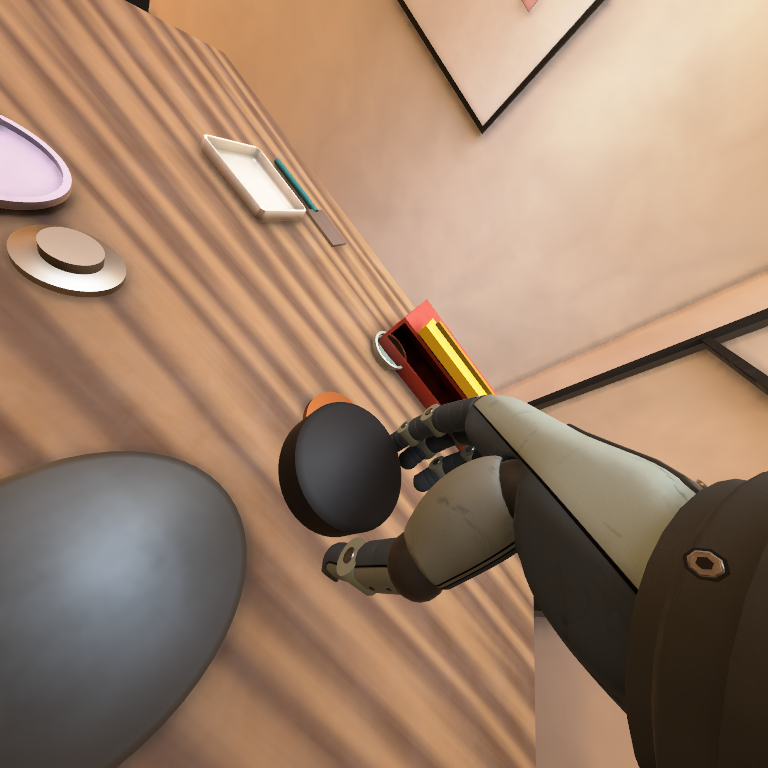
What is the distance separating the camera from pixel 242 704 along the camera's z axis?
0.200 m

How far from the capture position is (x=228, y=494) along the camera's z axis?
0.799ft

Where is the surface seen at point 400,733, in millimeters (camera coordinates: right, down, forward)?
(15, 327, 261)

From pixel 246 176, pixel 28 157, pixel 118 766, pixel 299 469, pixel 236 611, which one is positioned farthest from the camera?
pixel 246 176

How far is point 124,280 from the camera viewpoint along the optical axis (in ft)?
0.867

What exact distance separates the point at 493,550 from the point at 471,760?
42.7cm

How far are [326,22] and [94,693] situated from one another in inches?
89.44

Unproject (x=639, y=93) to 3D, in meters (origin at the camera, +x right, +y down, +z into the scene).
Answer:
(0.991, -1.127, 1.081)

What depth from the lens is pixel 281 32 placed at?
4.734ft

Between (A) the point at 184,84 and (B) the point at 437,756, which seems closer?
(B) the point at 437,756

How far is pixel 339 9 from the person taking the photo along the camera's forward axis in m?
1.312

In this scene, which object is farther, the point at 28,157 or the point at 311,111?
the point at 311,111

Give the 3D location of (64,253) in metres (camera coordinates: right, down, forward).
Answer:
(-0.258, -0.106, 0.225)

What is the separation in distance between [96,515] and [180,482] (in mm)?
48

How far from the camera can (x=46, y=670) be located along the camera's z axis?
0.149m

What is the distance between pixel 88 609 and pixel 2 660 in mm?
31

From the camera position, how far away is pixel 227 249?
0.369m

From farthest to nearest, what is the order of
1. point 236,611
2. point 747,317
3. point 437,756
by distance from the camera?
1. point 747,317
2. point 437,756
3. point 236,611

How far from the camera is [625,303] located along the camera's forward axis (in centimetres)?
140.5

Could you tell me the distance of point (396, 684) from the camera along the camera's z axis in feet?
0.909

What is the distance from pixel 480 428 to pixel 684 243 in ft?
5.976

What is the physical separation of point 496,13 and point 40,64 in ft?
5.275

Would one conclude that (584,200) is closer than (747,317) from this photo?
No
